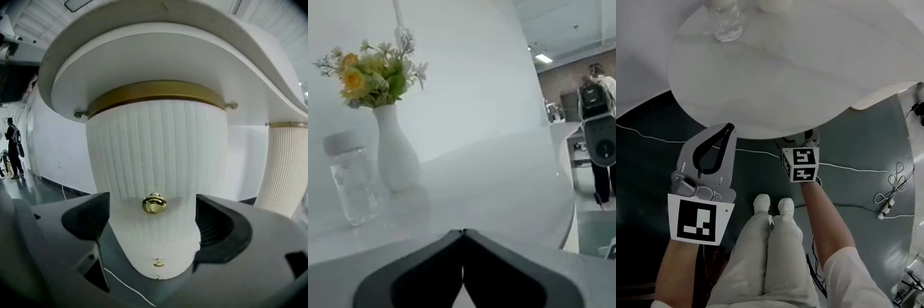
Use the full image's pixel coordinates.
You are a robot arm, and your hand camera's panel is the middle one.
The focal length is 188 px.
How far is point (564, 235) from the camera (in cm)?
14.6
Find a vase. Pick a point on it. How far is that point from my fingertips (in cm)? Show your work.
Where the fingertips would meet: at (479, 223), depth: about 11.0 cm
Vase: at (395, 161), depth: about 42.1 cm
Ahead = object depth - fingertip depth = 42.1 - 11.0 = 31.1 cm
Right of the fingertips: about -17.5 cm
Down from the fingertips: about 0.2 cm
Straight-line distance = sqrt(ahead^2 + right^2 + down^2) = sqrt(31.1^2 + (-17.5)^2 + 0.2^2) = 35.7 cm
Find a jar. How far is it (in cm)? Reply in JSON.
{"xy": [349, 182], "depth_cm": 26.3}
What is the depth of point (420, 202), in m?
0.33
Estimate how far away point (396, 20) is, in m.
0.81
